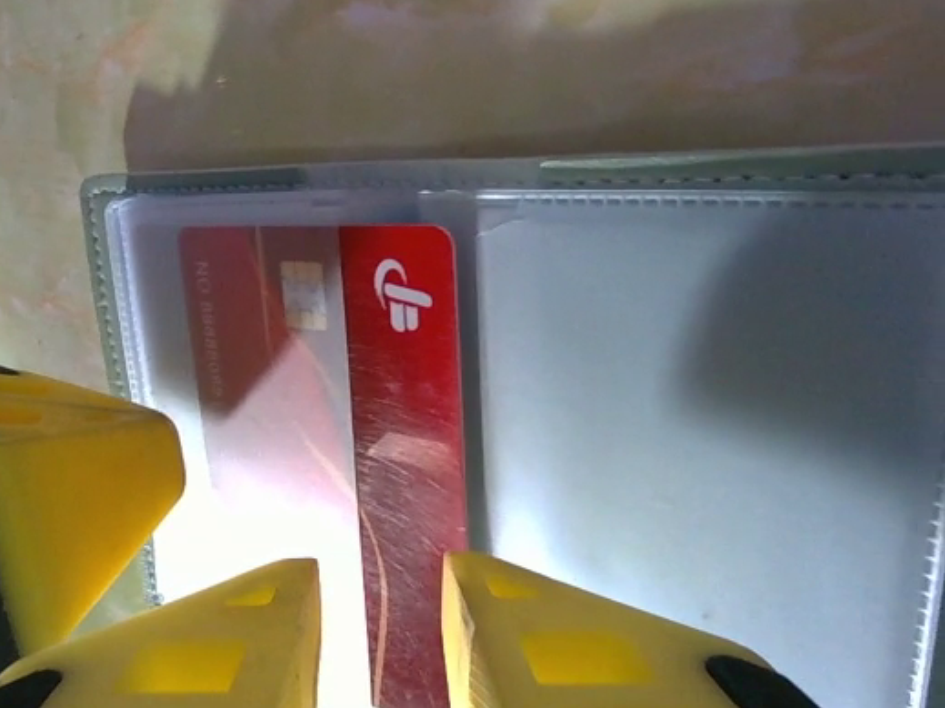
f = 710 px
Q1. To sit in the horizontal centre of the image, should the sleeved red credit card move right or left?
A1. right

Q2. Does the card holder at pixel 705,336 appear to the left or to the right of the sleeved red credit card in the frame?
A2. right

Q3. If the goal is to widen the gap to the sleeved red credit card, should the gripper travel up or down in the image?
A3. down

